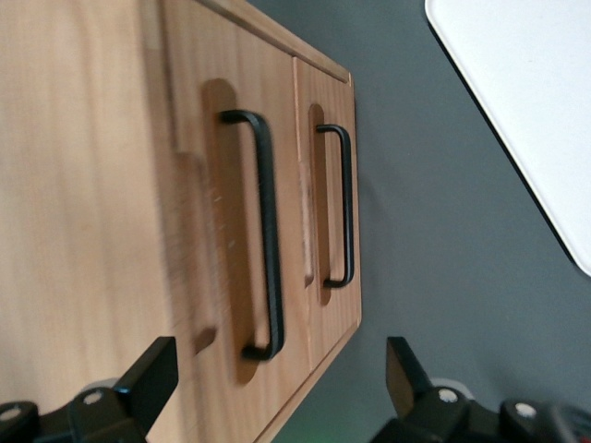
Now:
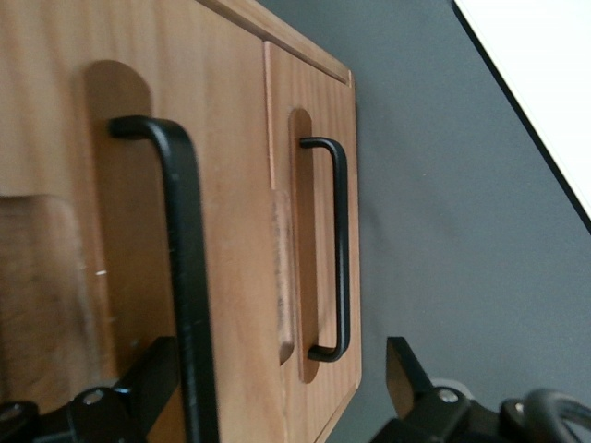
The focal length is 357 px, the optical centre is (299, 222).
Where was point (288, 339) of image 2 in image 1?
[309, 272]
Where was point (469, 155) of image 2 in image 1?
[442, 138]
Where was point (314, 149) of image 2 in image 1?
[326, 134]
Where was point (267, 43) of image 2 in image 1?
[294, 58]
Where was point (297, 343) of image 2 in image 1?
[316, 275]
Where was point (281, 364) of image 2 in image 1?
[305, 287]
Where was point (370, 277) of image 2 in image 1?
[367, 237]
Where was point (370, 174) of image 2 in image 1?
[366, 155]
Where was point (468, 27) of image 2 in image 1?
[439, 39]
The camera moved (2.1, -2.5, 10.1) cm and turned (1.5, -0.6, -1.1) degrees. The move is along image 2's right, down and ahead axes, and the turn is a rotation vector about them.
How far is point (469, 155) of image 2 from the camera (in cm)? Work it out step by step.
In image 1: (442, 138)
Lens distortion: small
With the camera's turn undone = (442, 138) rotated by (-1.5, 0.6, 1.1) degrees = (447, 150)
Disparity in x = 447 - 469 = -22 px
Pixels from centre = 447 - 299 = 148 px
Depth = (focal length * move right - pixels from centre * move ahead) / disparity = (357 * 2.1 - 148 * 10.1) / (-22) = (749.7 - 1494.8) / (-22) = -745.1 / (-22) = 33.9 cm
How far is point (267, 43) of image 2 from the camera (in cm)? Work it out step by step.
In image 1: (294, 58)
Lens distortion: small
With the camera's turn undone = (294, 58) rotated by (-1.5, 0.6, 1.1) degrees = (301, 69)
Disparity in x = 301 - 267 = 34 px
Pixels from centre = 301 - 299 = 2 px
Depth = (focal length * move right - pixels from centre * move ahead) / disparity = (357 * 2.1 - 2 * 10.1) / 34 = (749.7 - 20.2) / 34 = 729.5 / 34 = 21.5 cm
